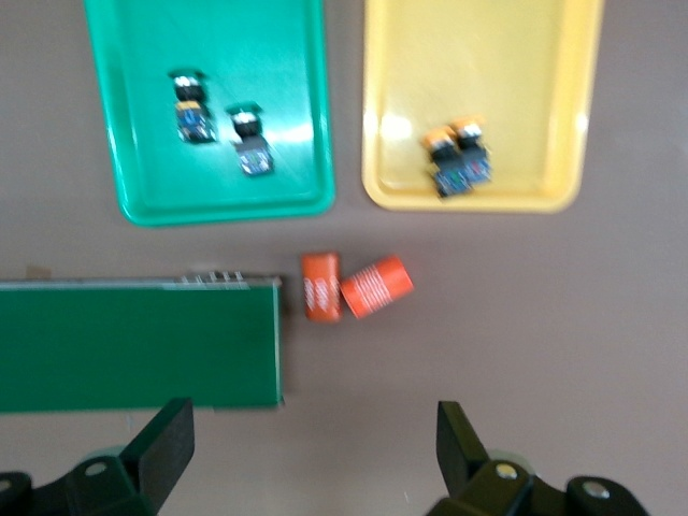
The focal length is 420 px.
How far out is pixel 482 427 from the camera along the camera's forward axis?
0.593m

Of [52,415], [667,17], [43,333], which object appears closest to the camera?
[43,333]

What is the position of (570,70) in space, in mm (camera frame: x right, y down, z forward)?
(268, -227, 495)

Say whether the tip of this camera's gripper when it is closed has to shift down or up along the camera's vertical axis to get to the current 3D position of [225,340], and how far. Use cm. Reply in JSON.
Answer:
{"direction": "down", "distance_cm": 3.2}

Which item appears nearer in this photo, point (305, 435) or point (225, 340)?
point (225, 340)

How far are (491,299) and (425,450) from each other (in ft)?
0.786

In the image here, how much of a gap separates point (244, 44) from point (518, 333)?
506 mm

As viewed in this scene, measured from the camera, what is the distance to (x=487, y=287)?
553 mm

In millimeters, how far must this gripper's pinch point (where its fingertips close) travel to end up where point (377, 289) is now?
353

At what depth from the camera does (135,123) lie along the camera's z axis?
48.8 centimetres

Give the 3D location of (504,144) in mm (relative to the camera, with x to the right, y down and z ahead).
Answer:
(197, -144, 518)

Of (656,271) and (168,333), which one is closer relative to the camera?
(168,333)

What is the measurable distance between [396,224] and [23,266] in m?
0.470

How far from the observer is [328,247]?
53.3 centimetres

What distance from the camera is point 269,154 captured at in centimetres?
48.3

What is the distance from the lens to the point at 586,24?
0.476 meters

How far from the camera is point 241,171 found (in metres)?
0.506

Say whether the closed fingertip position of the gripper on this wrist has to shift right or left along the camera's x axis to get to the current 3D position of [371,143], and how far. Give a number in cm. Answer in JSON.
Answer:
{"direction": "right", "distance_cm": 3.9}

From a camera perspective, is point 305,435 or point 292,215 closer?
point 292,215

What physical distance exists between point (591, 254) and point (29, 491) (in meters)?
0.607

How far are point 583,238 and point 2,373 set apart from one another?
0.721m

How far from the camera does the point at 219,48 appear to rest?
1.570ft

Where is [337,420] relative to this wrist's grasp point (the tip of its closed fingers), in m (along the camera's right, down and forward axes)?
(-0.003, 0.165, 0.414)

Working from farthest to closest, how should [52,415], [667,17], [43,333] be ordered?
1. [52,415]
2. [667,17]
3. [43,333]

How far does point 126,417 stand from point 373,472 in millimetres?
352

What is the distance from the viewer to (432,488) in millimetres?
608

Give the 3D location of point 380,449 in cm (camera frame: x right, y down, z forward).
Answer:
(4.7, 27.1, 59.1)
